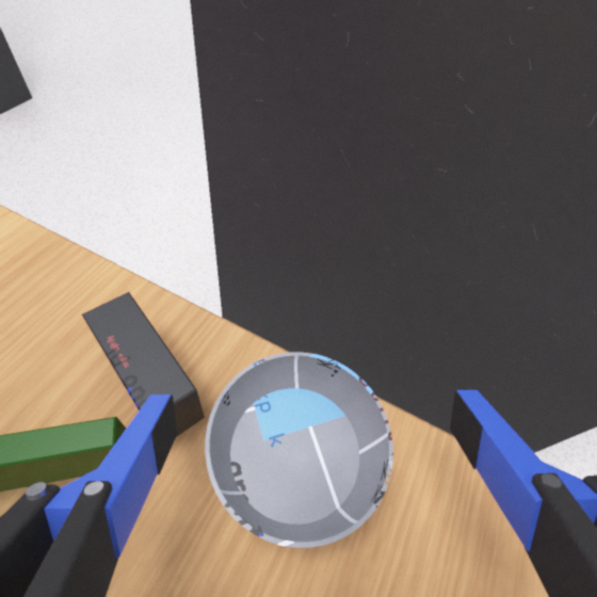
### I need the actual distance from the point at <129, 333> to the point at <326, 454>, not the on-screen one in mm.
109mm

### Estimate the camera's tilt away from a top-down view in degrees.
36 deg

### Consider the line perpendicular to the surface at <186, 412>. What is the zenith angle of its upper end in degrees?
90 deg

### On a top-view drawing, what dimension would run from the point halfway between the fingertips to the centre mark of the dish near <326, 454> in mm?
4mm

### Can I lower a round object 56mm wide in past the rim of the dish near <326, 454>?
yes

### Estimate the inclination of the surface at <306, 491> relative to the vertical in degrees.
90 deg

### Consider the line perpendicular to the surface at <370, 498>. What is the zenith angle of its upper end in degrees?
74 deg

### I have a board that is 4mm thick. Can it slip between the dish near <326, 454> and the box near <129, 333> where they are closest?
yes

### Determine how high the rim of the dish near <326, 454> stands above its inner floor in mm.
23mm

